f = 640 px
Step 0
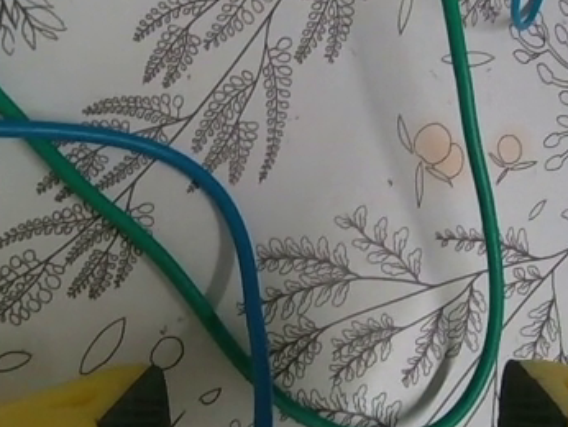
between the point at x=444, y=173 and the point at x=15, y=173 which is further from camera point at x=444, y=173
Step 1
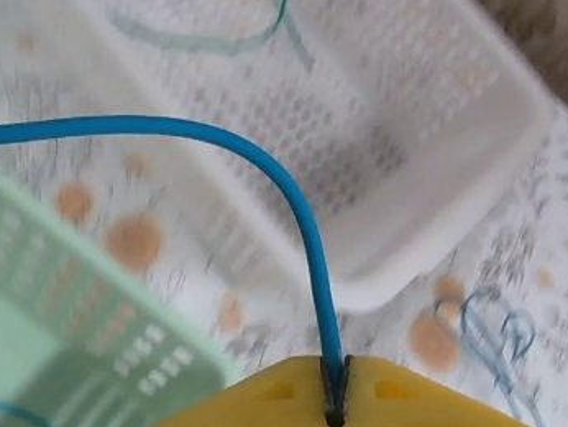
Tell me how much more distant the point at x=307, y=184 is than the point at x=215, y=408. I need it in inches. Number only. 13.7
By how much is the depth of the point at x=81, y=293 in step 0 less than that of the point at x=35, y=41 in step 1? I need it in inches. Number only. 10.7
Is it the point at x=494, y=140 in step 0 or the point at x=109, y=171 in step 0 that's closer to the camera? point at x=109, y=171 in step 0
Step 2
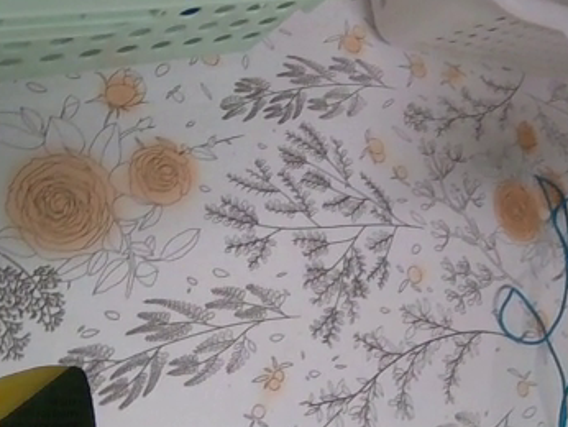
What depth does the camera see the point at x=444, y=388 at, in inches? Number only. 12.5
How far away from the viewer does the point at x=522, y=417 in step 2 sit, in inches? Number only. 13.3
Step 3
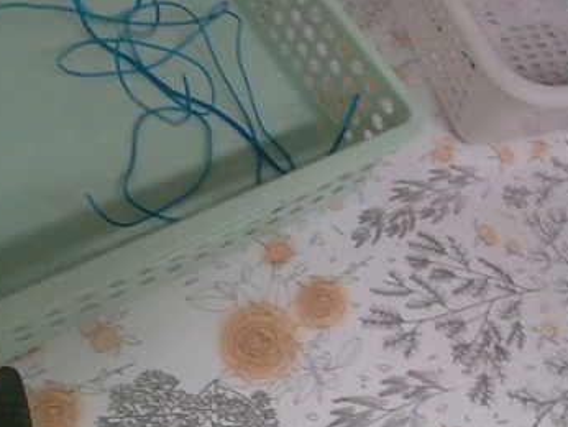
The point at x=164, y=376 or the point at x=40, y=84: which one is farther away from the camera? point at x=40, y=84
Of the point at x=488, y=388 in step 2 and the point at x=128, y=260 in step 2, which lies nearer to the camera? point at x=128, y=260 in step 2
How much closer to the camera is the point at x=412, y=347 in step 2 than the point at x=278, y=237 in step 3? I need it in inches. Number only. 2.4
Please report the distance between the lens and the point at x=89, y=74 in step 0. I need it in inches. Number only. 4.5
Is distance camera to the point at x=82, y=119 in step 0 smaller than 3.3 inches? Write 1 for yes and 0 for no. 0
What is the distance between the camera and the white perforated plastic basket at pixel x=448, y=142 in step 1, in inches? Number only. 18.0
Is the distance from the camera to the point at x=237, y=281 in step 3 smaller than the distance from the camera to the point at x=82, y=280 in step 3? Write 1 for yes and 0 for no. 0
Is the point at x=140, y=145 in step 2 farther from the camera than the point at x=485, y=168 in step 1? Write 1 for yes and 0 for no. 0
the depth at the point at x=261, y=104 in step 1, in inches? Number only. 17.4
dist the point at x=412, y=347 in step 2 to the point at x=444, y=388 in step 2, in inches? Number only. 1.0
